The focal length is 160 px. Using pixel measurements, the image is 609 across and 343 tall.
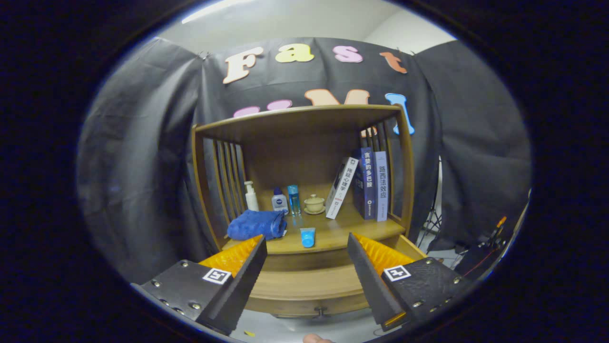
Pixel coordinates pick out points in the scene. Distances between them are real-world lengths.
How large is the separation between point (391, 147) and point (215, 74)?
1045mm

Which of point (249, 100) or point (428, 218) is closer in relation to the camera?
point (249, 100)

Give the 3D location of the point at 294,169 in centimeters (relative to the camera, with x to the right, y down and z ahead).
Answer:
(-5.8, -4.2, 67.5)

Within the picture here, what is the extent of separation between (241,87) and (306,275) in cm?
98.1

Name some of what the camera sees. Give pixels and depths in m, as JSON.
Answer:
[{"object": "slim blue bottle", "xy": [294, 199], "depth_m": 0.603}, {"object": "saucer", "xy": [319, 212], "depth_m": 0.592}, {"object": "rolled blue towel", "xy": [256, 225], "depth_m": 0.411}, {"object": "white pump bottle", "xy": [250, 196], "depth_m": 0.577}, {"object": "small blue tube", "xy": [308, 237], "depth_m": 0.361}, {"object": "countertop", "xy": [333, 231], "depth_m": 0.439}]

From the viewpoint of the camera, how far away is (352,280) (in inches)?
12.43

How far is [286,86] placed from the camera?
0.657 m

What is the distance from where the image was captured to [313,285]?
0.320 metres

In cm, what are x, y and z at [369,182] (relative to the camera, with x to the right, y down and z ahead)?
(19.4, 1.6, 46.0)

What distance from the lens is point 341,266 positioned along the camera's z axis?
0.388 meters

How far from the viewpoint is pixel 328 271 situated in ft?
1.211

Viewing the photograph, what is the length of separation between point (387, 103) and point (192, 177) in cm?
114.3

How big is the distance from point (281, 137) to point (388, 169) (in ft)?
1.439

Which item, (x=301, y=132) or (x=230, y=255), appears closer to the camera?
(x=230, y=255)

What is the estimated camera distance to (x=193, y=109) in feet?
2.031

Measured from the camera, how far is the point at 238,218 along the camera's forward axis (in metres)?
0.456

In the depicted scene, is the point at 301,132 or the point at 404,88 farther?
the point at 404,88

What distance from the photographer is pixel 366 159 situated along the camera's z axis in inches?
18.00
